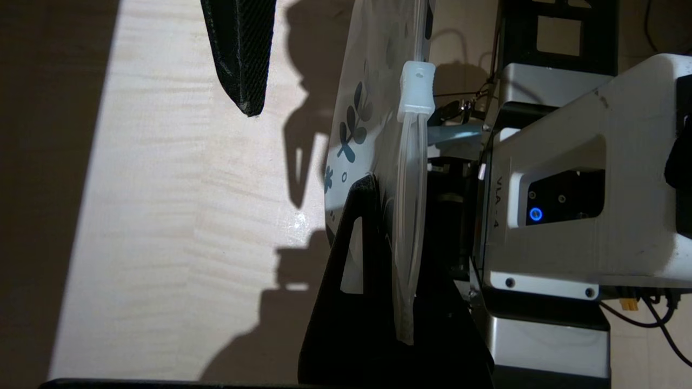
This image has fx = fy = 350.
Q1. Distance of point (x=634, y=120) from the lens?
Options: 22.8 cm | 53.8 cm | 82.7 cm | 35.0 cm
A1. 22.8 cm

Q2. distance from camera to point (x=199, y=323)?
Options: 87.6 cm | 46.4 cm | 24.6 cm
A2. 24.6 cm

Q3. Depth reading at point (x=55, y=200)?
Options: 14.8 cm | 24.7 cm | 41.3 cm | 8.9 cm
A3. 24.7 cm

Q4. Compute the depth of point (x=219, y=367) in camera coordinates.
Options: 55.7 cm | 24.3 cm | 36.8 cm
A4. 24.3 cm

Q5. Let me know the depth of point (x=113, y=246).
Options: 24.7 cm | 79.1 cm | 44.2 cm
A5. 24.7 cm

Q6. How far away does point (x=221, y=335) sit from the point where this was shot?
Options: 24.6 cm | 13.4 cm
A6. 24.6 cm

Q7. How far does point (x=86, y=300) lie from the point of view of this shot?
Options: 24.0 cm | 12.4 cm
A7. 24.0 cm

